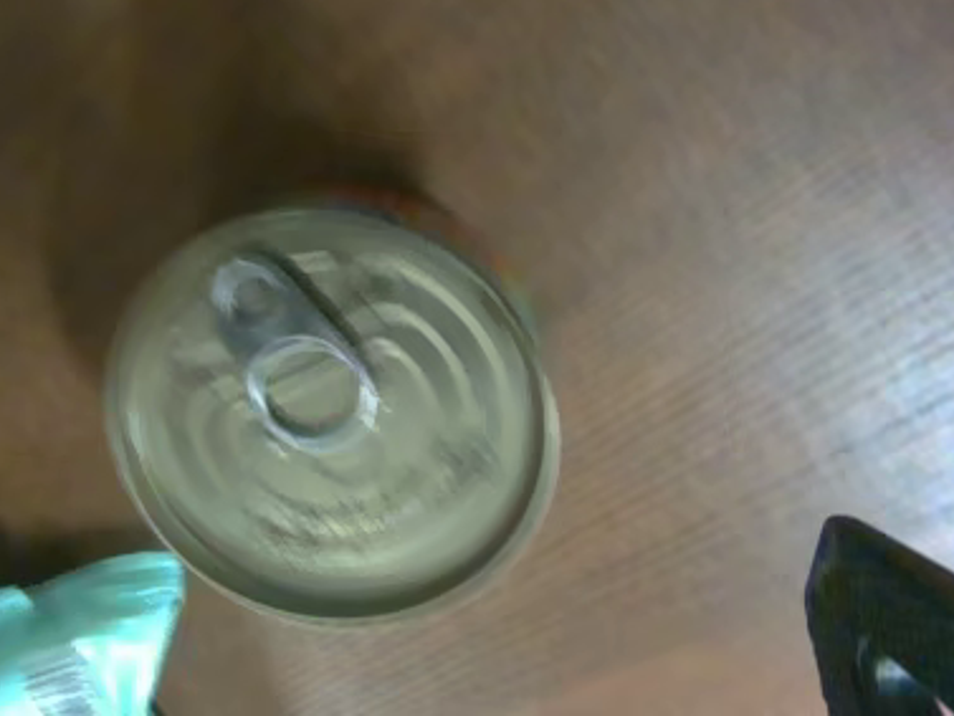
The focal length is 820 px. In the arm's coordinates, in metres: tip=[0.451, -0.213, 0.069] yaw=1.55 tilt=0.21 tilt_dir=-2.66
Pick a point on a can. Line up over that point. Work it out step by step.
Can: pixel (335, 411)
Spot straight below the gripper: (418, 408)
Error right in the image: about -0.014 m
Error up in the image: about -0.001 m
Image right, in the arm's axes = (cos(yaw), sin(yaw)) = (cos(1.55), sin(1.55)) = (0.021, 1.000)
Image up, in the arm's axes = (-sin(yaw), cos(yaw)) = (-1.000, 0.021)
Move = error right * image right + error up * image up = -0.014 * (0.021, 1.000) + (-0.001) * (-1.000, 0.021) = (0.001, -0.014) m
Goal = tip + move = (0.451, -0.213) + (0.001, -0.014) = (0.452, -0.227) m
Distance to move = sqrt(0.001^2 + (-0.014)^2) = 0.014 m
Lined up before moving (within 0.02 m)? 0.014 < 0.02, so yes
